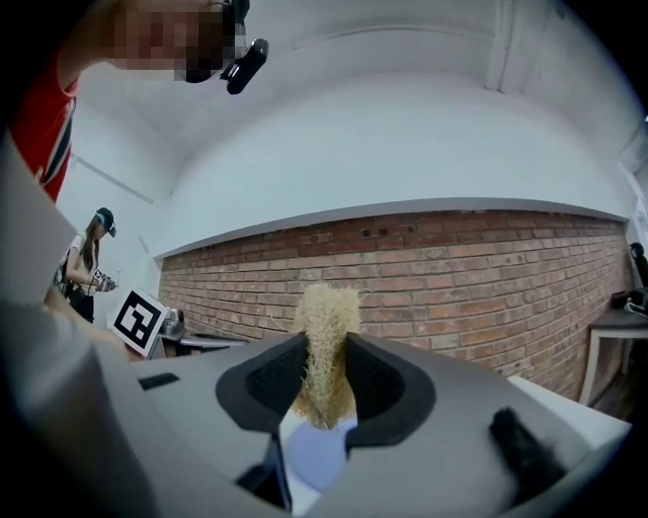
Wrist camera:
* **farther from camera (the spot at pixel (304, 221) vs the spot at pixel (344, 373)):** the spot at pixel (304, 221)
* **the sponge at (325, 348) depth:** 4.1 inches
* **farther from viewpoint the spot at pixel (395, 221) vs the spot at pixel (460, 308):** the spot at pixel (395, 221)
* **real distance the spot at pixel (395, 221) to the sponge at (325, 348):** 26.4 inches
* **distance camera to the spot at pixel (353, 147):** 26.1 inches
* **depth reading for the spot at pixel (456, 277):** 19.9 inches
